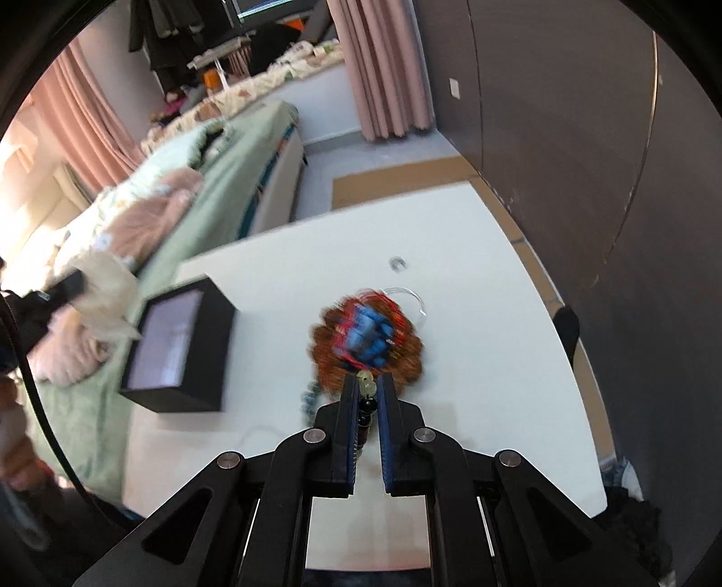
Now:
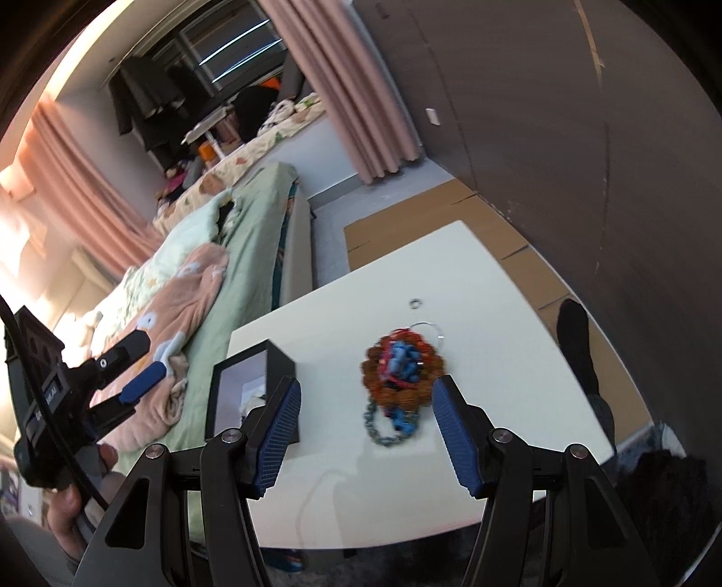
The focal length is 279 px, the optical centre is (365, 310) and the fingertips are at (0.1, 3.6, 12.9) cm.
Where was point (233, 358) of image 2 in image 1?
[167, 294]
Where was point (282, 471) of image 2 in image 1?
[195, 445]
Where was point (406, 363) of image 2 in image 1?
[373, 339]
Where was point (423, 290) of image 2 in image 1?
[412, 250]
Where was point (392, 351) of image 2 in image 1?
[356, 318]
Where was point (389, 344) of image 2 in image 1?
[353, 308]
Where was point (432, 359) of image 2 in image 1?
[407, 340]
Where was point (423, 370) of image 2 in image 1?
[394, 352]
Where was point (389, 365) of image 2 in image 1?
[348, 338]
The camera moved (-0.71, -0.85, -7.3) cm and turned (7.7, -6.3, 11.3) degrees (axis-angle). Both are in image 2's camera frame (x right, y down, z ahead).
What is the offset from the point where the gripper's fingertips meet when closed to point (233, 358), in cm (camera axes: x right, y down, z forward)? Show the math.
Match in image 1: (167, 294)
Lens distortion: too large to triangulate
Estimated depth ≈ 33.3 cm
Right of the camera ≈ -17.3 cm
Down from the camera ≈ 6.3 cm
Offset = (right, down, depth) - fingertips = (-17.3, 6.3, 33.3) - (0.1, 3.6, 12.9) = (-17.4, 2.7, 20.4) cm
Between the fingers? no
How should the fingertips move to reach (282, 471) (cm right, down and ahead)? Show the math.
Match in image 1: (195, 445)
Lens distortion: too large to triangulate
Estimated depth ≈ 26.2 cm
Right of the camera ≈ -9.1 cm
Down from the camera ≈ 17.7 cm
Offset = (right, down, depth) - fingertips = (-9.1, 17.7, 26.2) - (0.1, 3.6, 12.9) = (-9.2, 14.1, 13.3) cm
Between the fingers? no
